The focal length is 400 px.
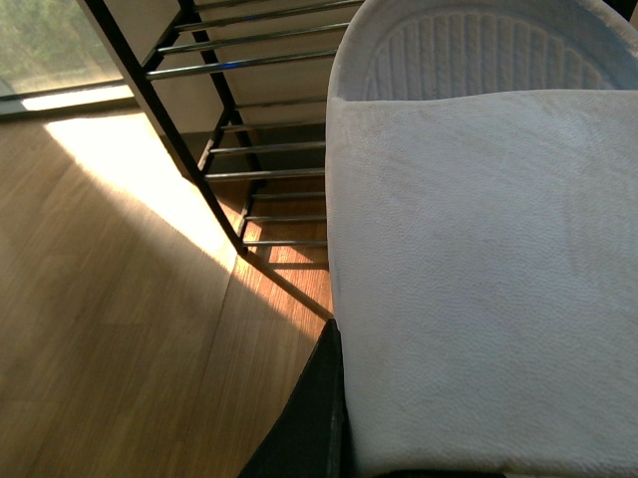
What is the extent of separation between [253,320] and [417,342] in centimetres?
60.8

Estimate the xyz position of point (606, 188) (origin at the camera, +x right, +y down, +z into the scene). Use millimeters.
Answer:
(52, -10, 71)

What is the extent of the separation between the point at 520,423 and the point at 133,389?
2.208ft

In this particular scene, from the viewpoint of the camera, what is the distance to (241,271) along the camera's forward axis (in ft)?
2.35

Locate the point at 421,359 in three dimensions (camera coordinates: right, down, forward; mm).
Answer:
(16, 19, 64)

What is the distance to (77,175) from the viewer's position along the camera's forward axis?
3.330 feet

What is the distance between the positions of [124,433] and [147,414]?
0.04 m

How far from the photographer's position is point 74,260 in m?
0.82

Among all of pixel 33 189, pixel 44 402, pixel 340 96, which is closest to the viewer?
pixel 340 96

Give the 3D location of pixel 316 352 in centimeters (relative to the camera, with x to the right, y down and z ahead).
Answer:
(-0.1, 2.0, 7.4)

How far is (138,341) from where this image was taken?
2.189ft

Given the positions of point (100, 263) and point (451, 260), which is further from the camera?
point (100, 263)

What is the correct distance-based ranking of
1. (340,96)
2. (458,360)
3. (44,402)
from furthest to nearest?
(44,402) > (340,96) > (458,360)

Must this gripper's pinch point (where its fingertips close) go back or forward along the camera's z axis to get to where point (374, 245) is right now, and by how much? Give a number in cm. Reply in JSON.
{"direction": "back", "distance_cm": 2.7}

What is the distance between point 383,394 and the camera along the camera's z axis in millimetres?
64

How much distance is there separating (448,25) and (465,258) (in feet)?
0.26

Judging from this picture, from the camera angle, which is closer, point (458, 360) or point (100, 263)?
point (458, 360)

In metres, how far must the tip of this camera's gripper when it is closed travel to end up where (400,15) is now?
0.09

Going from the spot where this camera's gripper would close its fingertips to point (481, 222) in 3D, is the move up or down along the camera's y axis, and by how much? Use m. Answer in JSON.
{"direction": "up", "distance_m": 0.026}

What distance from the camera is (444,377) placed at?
62 mm

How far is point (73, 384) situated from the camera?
640mm

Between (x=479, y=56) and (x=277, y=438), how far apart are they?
113 millimetres

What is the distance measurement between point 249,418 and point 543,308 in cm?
55.8

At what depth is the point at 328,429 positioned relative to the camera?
6.1 centimetres

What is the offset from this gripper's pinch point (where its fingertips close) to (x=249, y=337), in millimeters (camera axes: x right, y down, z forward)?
(-119, 126, 532)

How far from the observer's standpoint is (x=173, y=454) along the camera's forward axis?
21.30 inches

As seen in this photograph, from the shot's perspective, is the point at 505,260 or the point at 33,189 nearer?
the point at 505,260
